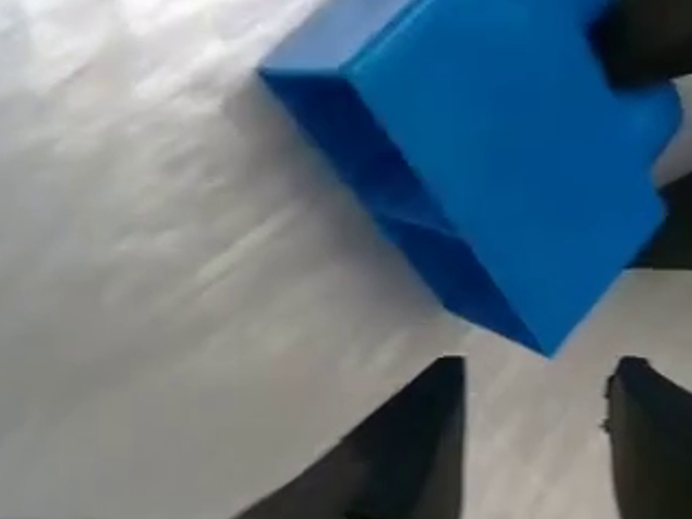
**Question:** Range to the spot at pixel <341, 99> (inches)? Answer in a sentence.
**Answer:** The distance from the camera to the spot at pixel <341, 99> is 4.7 in.

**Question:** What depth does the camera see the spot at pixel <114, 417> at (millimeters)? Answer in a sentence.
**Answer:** Along the camera's viewing axis, the spot at pixel <114, 417> is 120 mm out.

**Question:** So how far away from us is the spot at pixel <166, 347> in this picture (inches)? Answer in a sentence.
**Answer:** In this image, the depth of the spot at pixel <166, 347> is roughly 4.8 in.

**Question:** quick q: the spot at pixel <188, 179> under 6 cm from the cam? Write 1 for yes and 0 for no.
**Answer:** 0

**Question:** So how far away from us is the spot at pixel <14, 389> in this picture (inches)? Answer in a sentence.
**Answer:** In camera coordinates, the spot at pixel <14, 389> has a depth of 4.4 in.

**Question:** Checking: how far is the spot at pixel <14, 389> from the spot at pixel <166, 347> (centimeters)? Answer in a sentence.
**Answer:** A straight line from the spot at pixel <14, 389> to the spot at pixel <166, 347> would be 2.2 cm long.

